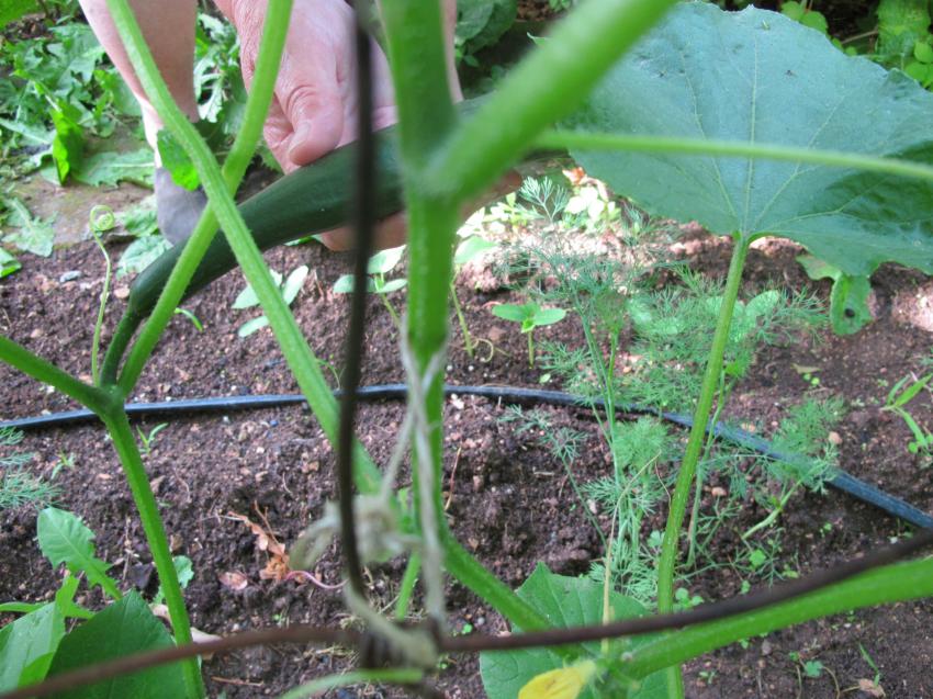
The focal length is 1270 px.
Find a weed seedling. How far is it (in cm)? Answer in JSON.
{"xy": [459, 261], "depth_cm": 104.5}
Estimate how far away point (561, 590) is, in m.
0.69
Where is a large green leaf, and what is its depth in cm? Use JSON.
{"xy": [563, 613], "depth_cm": 68.0}
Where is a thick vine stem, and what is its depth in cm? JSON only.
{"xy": [155, 537], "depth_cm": 61.9}
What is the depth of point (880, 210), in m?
0.68
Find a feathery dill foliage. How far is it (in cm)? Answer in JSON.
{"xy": [660, 384], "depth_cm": 85.9}
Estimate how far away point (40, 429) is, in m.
1.01
